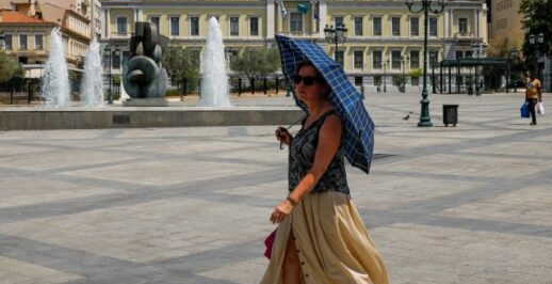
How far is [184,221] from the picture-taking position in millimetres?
7256

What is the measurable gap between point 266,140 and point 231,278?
11.1 metres

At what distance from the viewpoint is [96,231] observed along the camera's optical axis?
681 cm

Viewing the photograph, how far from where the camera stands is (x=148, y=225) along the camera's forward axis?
7051mm

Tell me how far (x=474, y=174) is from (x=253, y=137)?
297 inches

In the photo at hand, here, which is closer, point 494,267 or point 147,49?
point 494,267

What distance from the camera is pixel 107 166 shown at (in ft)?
38.7

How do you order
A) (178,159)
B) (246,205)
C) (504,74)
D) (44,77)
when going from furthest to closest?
(504,74) → (44,77) → (178,159) → (246,205)

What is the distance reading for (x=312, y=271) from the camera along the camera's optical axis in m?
3.60

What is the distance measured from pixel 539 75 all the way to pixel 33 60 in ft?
160

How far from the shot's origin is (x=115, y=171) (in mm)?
11131

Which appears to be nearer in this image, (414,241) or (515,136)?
(414,241)

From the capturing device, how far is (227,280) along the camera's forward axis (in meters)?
5.14

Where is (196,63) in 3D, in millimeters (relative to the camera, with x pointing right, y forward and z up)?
(-6878, 64968, 6783)

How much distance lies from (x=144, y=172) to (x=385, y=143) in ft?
19.7

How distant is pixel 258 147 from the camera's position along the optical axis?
1453 cm

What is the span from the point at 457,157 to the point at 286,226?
9387mm

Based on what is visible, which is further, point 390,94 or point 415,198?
point 390,94

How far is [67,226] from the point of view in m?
7.00

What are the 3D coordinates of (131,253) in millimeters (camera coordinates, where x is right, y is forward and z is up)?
(-1137, 5937, -876)

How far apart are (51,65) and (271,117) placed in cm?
2508

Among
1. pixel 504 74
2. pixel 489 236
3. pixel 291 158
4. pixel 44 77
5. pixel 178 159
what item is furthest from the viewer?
pixel 504 74

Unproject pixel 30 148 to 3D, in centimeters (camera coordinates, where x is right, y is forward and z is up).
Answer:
(-484, 1478, -14)
